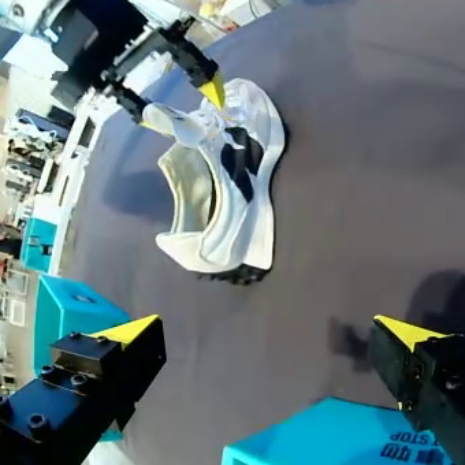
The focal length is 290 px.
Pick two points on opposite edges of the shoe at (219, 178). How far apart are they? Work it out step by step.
Physical size ~ 12.8 cm
Opposite edges: (163, 173), (269, 184)
Apparent size = sqrt((269 - 163)**2 + (184 - 173)**2) = 107 px
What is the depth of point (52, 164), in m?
4.473
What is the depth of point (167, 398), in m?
0.364
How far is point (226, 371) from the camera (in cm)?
31.8
